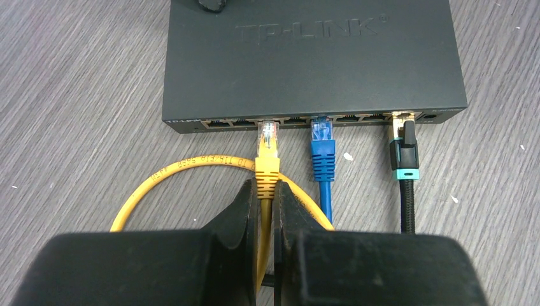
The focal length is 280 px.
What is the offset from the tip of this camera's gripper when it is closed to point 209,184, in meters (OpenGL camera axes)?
(-0.033, 0.000, -0.014)

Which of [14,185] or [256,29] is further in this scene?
[14,185]

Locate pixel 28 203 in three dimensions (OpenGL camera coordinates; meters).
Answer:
(-0.151, -0.031, -0.170)

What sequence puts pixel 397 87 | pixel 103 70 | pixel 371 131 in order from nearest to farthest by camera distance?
1. pixel 397 87
2. pixel 371 131
3. pixel 103 70

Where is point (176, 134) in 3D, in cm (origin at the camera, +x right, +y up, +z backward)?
(-5.9, 1.2, -17.2)

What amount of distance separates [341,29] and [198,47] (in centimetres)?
7.9

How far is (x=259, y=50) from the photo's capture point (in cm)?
15.0

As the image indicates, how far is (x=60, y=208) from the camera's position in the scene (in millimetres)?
168

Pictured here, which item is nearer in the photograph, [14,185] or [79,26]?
[14,185]

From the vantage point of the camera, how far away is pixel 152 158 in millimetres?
170

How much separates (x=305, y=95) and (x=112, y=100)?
5.08 inches

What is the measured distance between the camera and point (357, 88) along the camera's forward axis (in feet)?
0.47

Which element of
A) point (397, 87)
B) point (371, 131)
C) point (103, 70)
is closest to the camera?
point (397, 87)

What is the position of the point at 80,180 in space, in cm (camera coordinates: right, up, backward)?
(-11.9, -1.7, -17.1)

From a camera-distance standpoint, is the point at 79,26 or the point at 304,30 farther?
the point at 79,26

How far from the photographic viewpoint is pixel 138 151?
172 millimetres

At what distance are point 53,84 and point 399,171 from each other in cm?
22.8

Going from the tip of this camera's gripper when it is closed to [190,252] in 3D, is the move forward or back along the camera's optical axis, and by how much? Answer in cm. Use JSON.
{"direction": "back", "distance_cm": 11.4}

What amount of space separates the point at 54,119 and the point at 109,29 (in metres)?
0.07

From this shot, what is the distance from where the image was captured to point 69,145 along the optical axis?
6.95 inches

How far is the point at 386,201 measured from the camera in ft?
0.50

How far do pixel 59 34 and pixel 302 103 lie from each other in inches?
7.34

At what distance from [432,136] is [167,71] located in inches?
6.13

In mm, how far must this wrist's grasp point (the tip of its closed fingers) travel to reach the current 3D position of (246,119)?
38

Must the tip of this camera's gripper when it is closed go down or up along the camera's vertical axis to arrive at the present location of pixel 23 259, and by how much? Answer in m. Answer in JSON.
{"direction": "down", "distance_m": 0.045}

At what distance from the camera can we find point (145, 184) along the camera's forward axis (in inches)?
6.37

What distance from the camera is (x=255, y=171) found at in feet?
0.47
